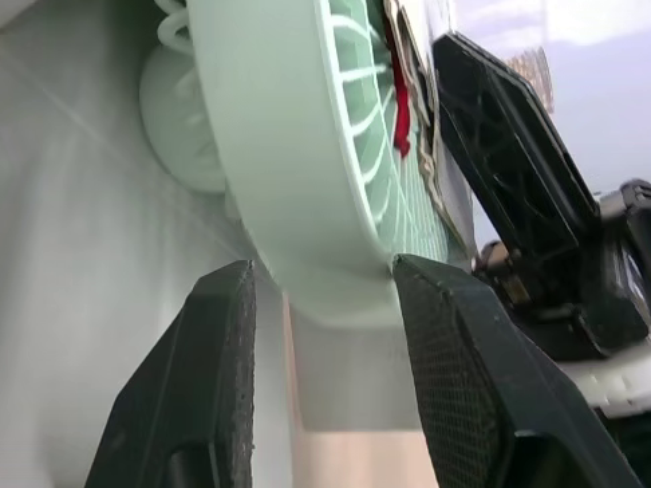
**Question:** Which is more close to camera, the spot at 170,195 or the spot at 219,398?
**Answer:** spot at 219,398

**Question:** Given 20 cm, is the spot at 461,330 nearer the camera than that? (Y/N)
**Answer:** Y

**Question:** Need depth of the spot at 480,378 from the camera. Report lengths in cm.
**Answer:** 6.4

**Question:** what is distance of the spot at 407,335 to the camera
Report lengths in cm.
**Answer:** 9.5

